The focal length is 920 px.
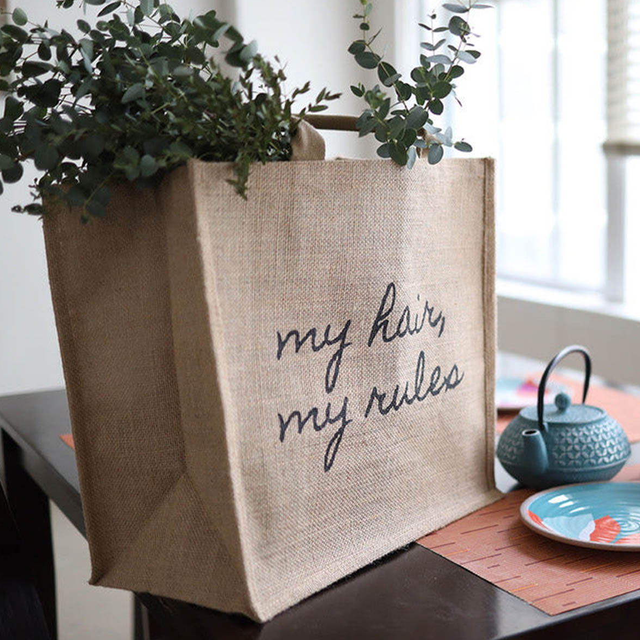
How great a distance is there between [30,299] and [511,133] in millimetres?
1796

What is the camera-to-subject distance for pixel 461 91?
345 cm

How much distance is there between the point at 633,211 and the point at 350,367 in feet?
7.35

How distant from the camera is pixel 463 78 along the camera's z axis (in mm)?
3407

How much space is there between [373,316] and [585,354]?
1.10 feet

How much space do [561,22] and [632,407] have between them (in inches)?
77.9

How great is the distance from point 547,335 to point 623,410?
5.52 feet

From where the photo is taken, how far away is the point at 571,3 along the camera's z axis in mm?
2911

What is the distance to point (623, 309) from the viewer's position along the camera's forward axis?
2.79 m

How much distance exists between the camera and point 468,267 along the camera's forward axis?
37.3 inches

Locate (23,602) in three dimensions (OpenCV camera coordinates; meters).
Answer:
(-0.32, 0.30, 0.98)

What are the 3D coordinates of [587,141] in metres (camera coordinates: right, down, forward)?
(0.86, -0.57, 2.94)

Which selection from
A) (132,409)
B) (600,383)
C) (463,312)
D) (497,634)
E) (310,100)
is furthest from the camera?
(310,100)

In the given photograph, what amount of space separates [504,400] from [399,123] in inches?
26.3

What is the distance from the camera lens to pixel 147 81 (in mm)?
694

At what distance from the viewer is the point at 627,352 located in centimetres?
266

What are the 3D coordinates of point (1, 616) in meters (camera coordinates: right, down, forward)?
(-0.34, 0.31, 0.97)

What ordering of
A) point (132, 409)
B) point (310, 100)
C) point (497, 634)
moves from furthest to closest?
point (310, 100) > point (132, 409) > point (497, 634)

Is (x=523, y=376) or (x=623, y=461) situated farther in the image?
(x=523, y=376)

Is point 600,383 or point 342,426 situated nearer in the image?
point 342,426

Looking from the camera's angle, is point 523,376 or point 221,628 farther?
point 523,376

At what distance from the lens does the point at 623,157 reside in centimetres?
278

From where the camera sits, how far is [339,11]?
3.61m
